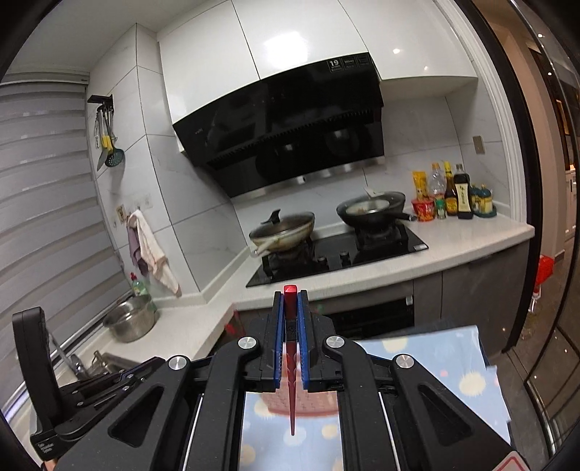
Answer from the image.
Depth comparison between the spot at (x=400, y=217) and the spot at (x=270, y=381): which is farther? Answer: the spot at (x=400, y=217)
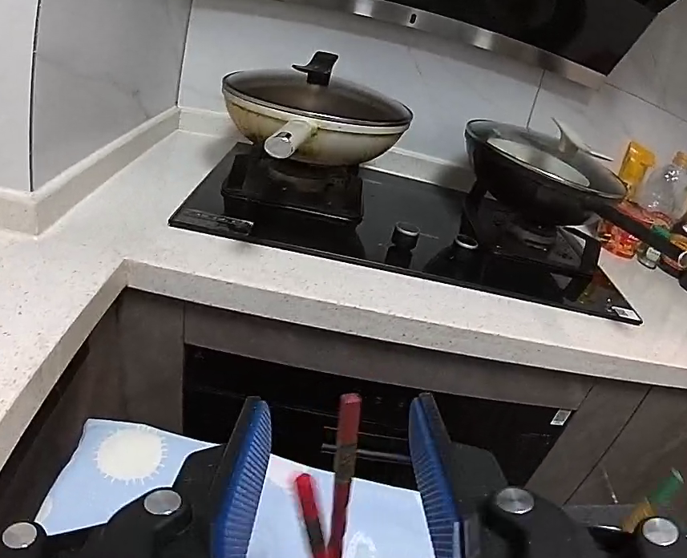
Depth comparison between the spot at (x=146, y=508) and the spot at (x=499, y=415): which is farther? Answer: the spot at (x=499, y=415)
